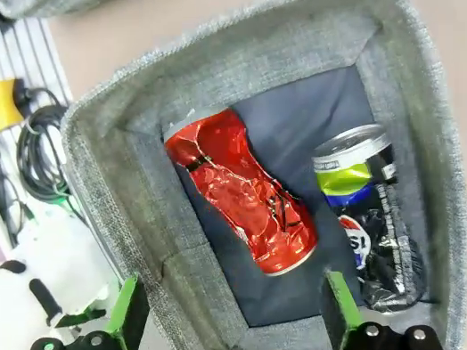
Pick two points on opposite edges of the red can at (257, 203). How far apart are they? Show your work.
Physical size ≈ 13.6 cm
Opposite edges: (188, 117), (303, 261)
Size in the image = √((303 - 188)² + (261 - 117)²) = 184 px
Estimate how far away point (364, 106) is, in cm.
20.7
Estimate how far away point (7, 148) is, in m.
0.478
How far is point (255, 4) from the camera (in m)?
0.130
